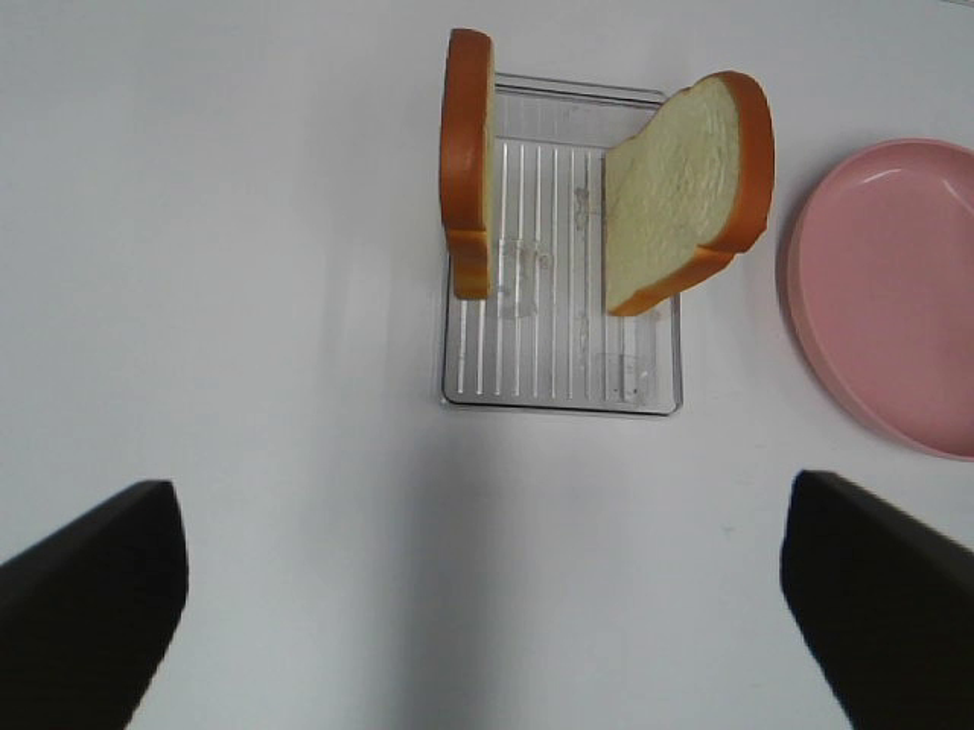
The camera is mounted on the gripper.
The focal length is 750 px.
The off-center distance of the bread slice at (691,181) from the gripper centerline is 109 millimeters right.
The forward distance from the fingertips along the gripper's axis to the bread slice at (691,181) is 279 millimeters.
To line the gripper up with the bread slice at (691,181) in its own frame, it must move 8 millimeters up.
